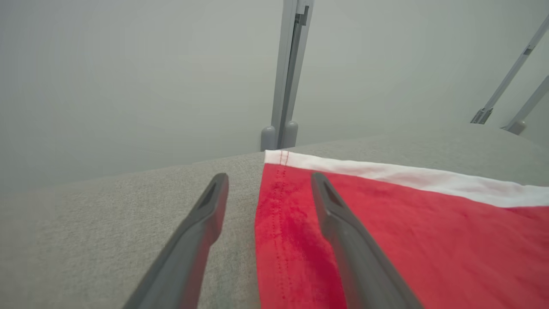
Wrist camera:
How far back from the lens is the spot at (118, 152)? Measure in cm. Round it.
45 centimeters
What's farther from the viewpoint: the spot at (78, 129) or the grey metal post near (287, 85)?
The grey metal post near (287, 85)
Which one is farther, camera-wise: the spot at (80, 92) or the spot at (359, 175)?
The spot at (80, 92)
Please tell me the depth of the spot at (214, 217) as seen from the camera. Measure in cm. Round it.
8 centimeters
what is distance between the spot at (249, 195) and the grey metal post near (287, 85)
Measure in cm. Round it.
40 centimeters
